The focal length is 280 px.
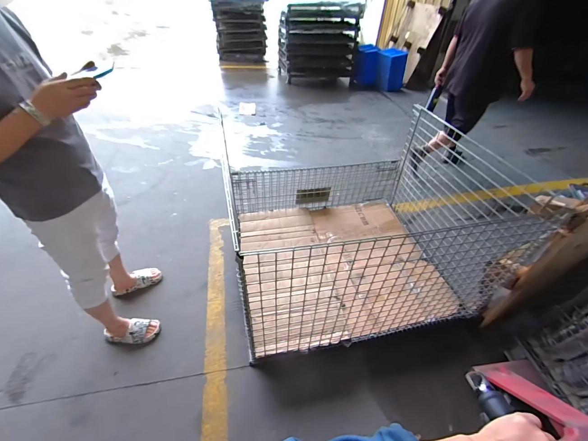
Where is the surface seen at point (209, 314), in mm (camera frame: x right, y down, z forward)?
(-472, 522, 1533)

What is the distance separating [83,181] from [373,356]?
1.483m

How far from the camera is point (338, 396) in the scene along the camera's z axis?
128.8cm

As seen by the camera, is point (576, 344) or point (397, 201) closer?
point (576, 344)

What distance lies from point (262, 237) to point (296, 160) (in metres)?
1.219

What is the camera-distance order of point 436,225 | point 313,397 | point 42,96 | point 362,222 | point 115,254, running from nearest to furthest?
point 42,96 < point 313,397 < point 115,254 < point 436,225 < point 362,222

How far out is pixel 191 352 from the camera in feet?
4.568

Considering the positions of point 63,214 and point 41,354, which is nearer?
point 63,214

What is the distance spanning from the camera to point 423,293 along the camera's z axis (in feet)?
3.814

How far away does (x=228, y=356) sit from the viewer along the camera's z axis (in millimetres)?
1370

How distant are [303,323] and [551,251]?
3.517ft

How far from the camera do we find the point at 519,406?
1.100 meters

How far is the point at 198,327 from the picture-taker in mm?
1488

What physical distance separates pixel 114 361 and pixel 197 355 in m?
0.392

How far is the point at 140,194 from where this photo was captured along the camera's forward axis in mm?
2232

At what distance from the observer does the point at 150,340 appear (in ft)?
4.663

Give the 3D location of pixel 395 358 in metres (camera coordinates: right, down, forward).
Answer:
(0.531, 0.718, 1.437)

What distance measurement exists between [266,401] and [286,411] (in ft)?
0.328

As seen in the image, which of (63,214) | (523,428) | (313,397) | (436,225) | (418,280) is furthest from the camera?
(436,225)

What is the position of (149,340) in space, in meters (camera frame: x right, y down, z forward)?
(-0.745, 0.619, 1.420)

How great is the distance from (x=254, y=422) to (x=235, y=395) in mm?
137

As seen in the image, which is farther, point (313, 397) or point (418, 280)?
point (313, 397)

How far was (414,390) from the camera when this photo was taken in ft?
4.630
